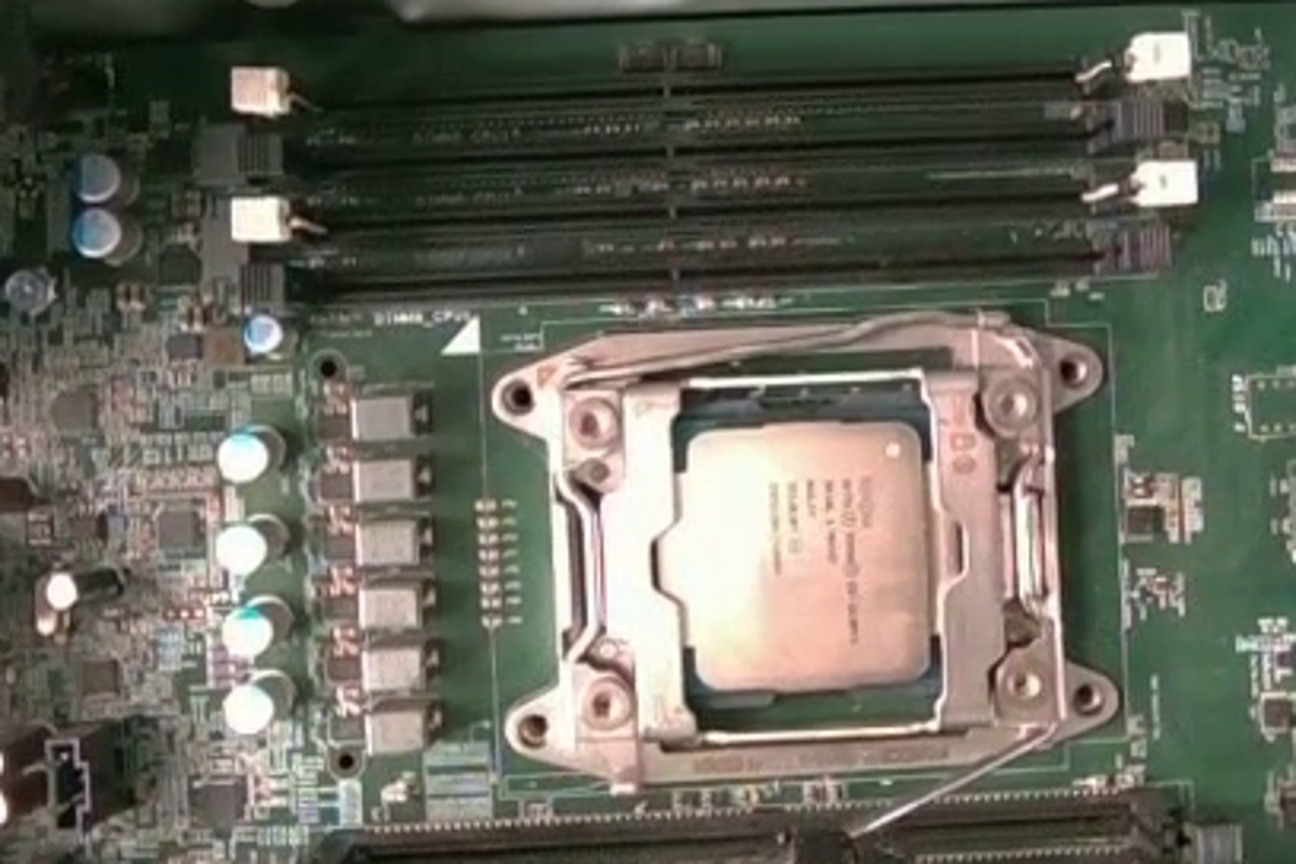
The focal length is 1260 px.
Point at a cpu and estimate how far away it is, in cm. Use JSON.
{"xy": [811, 576], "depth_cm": 20.6}
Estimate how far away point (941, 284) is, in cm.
21.5
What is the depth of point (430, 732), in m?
0.21
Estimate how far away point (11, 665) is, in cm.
21.1
